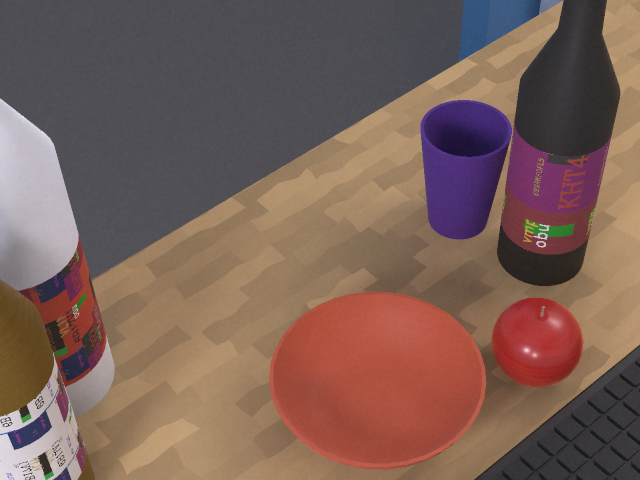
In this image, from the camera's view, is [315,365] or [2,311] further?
[315,365]

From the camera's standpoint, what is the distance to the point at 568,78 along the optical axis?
0.78m

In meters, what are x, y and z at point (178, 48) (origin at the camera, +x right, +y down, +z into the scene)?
(-0.347, -0.470, 2.617)

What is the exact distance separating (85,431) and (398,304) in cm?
26.7

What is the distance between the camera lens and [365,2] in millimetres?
2732

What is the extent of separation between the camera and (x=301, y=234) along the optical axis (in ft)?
3.19

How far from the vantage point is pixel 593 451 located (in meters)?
0.79

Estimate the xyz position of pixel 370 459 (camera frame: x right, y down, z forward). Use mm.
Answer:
(38, 163, 793)

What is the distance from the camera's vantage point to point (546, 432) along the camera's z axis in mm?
803

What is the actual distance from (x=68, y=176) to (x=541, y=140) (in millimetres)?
1656

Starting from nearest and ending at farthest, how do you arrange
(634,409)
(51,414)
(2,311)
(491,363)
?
(2,311), (51,414), (634,409), (491,363)

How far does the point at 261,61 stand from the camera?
257.1 cm

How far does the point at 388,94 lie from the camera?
2470 millimetres

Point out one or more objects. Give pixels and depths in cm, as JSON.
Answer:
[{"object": "cup", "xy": [460, 177], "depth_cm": 89.6}]

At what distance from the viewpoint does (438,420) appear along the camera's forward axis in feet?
2.69

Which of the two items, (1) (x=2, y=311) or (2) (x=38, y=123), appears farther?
(2) (x=38, y=123)

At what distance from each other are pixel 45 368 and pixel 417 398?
0.996 feet

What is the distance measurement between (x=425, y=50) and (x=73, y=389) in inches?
75.12
